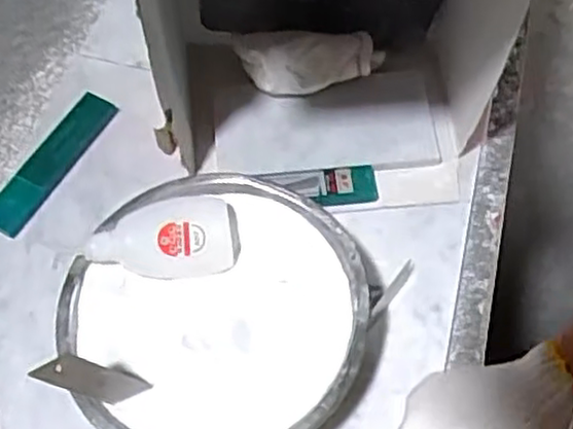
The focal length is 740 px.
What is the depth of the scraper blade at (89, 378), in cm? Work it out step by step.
Edges: (28, 373), (152, 386)
True span ≈ 6.2 cm
Span in pixels = √((152 − 28)² + (386 − 373)²) = 125 px
Depth = focal length × true span / span in pixels = 740 × 6.2 / 125 = 36.7 cm
